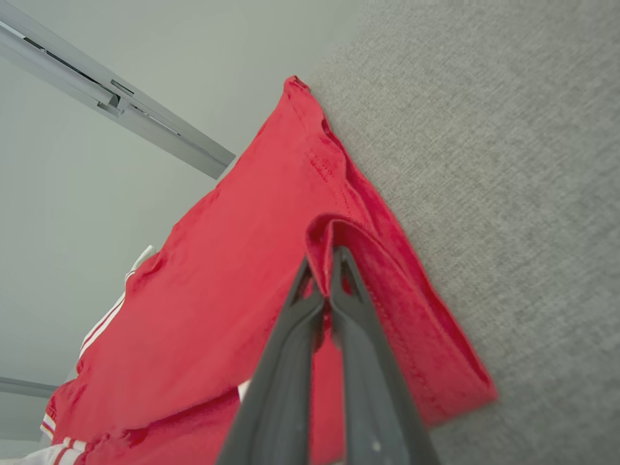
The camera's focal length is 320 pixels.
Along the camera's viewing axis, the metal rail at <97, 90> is 53.3 centimeters out.
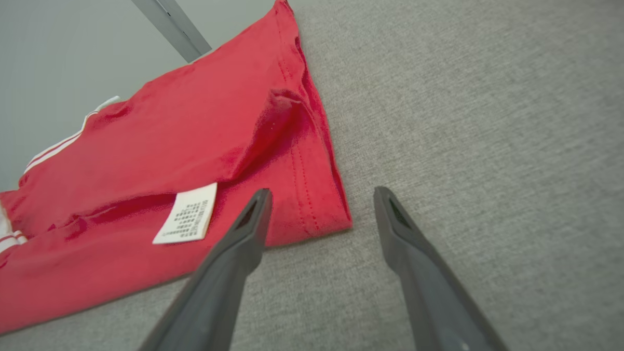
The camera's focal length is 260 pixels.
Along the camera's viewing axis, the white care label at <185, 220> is 13.8 centimeters out.
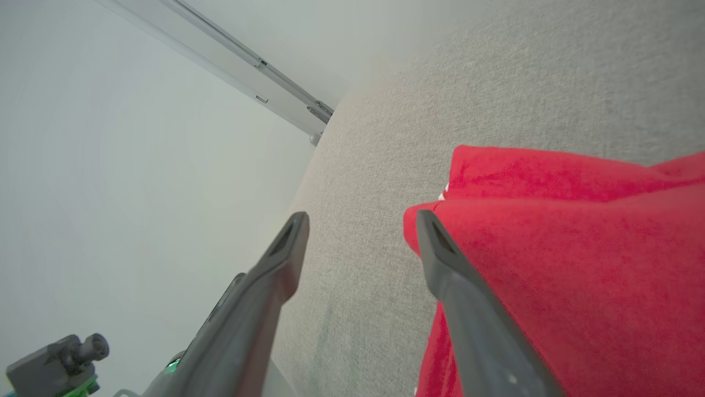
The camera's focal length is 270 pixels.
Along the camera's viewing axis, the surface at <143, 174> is 86.1 centimeters out.
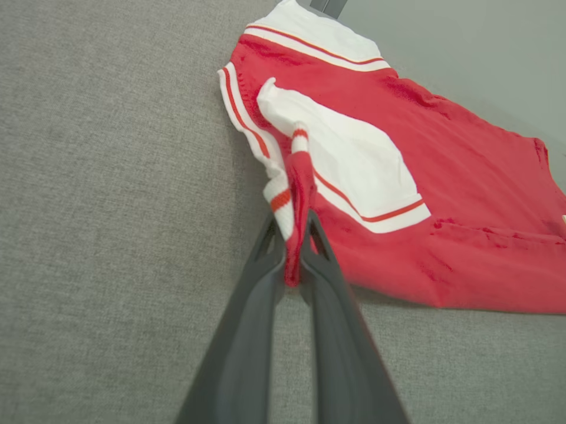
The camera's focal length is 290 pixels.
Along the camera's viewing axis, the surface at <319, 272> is 7.7 centimeters out.
